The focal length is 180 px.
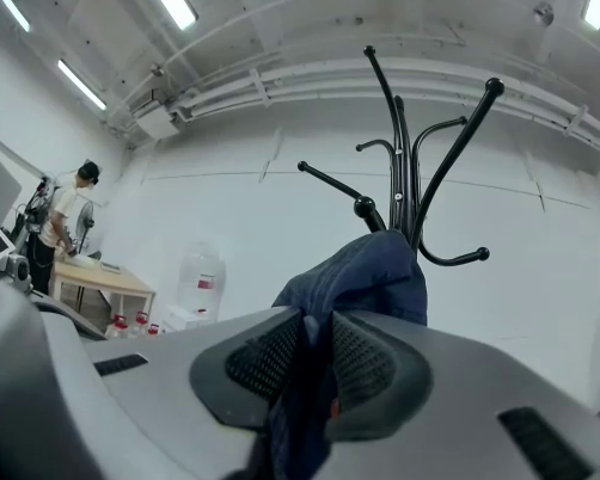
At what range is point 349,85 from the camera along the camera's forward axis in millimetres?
1179

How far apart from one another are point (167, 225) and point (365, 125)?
8.355 feet

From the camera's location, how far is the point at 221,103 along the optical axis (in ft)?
5.468

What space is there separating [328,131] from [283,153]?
0.526m

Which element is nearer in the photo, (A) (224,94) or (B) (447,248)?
(B) (447,248)

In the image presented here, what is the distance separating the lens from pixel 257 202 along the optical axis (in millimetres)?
1646

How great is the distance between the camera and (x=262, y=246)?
148.6 cm

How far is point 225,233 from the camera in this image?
164.4 cm

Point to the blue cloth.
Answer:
[366, 274]

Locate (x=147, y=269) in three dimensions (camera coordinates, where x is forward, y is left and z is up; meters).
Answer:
(1.881, 1.851, -0.403)

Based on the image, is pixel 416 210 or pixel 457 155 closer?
pixel 457 155

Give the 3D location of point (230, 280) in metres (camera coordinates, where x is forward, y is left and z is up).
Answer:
(1.482, 0.583, -0.341)

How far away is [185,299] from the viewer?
128.5 cm

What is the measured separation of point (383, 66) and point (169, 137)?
3887 mm

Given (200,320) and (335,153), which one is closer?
(200,320)

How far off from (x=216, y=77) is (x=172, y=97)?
3.251ft

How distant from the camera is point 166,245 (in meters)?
1.873

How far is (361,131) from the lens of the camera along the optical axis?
156.4cm
